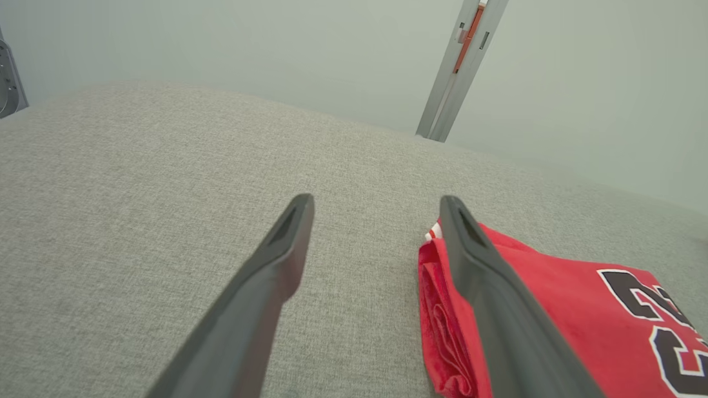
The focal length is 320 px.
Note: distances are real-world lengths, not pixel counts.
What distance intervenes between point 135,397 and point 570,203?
17.61 inches

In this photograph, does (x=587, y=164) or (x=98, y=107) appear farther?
(x=587, y=164)

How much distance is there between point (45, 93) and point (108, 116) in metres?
0.698

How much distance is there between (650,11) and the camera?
565 mm

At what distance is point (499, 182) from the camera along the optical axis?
1.241 ft

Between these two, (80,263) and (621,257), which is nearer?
(80,263)

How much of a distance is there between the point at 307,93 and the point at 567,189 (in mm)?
557

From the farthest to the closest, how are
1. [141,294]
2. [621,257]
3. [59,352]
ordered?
[621,257] → [141,294] → [59,352]

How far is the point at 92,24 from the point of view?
661mm

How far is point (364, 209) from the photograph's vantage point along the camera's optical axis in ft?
0.906

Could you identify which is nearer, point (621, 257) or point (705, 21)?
point (621, 257)

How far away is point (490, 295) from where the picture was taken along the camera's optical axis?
0.071 metres

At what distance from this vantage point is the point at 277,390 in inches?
6.38

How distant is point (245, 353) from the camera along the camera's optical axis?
2.46 inches

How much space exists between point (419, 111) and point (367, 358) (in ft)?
2.127

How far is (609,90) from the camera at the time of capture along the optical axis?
664mm

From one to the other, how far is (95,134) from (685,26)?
1.009m

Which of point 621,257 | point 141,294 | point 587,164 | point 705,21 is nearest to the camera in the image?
point 141,294

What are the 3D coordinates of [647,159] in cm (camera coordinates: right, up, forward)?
(76.0, 10.2, 75.7)

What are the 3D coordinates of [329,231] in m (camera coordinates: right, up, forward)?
(-0.018, -0.025, 0.247)

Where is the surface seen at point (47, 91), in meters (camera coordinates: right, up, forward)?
(-0.750, 0.262, 0.753)

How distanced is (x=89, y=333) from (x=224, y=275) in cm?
7.0

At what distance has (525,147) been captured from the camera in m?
0.760
